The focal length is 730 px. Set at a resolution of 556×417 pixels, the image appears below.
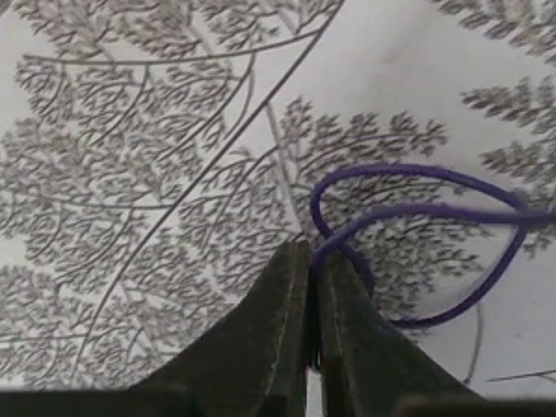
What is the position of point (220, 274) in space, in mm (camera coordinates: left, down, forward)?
(13, 14, 164)

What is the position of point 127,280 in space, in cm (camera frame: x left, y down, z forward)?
(3.5, 1.7, 17.5)

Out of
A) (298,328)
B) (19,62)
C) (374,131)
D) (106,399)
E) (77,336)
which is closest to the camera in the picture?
(106,399)

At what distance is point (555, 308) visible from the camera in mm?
138

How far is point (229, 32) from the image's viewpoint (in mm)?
136

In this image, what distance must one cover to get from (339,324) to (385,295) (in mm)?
52

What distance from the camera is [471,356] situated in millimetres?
150

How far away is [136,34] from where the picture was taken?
5.65 inches

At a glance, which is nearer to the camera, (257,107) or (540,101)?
(540,101)

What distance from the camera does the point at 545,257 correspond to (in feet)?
0.440

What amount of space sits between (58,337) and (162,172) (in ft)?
0.208

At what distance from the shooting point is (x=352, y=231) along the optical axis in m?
0.144

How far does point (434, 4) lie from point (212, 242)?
0.071 meters

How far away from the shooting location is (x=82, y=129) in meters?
0.159

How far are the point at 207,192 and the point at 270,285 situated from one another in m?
0.042

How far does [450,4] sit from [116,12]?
65 mm

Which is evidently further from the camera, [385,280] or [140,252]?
[140,252]

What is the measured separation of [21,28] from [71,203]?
0.041 metres

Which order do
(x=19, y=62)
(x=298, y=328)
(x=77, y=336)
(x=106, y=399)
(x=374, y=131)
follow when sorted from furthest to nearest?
1. (x=77, y=336)
2. (x=19, y=62)
3. (x=374, y=131)
4. (x=298, y=328)
5. (x=106, y=399)

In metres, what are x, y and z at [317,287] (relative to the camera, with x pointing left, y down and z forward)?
(-0.007, 0.015, 0.136)

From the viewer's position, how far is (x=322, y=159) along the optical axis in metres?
0.141

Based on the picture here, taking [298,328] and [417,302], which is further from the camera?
[417,302]

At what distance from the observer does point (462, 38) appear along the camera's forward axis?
0.121 meters
